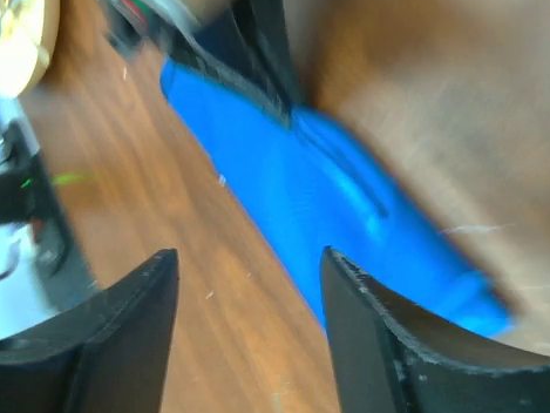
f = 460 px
### how far away is the spot at pixel 175,127 from the camera in this shot
Round it. Spell it out.
Thirty-five centimetres

### Now determine: the spot at pixel 449,315 or the spot at pixel 40,141, which is farther from the camera?
The spot at pixel 40,141

### Do you think the spot at pixel 527,26 or the spot at pixel 70,342 is closer to the camera?
The spot at pixel 70,342

### What depth does the camera see the spot at pixel 310,7 at? Round it. Spell it out.
Twenty-six centimetres

### The spot at pixel 454,83 — depth? Round it. Spell it out.
Twenty-one centimetres

### The spot at pixel 527,26 from the spot at pixel 310,7, distance? Round it. Spell it out.
Eleven centimetres

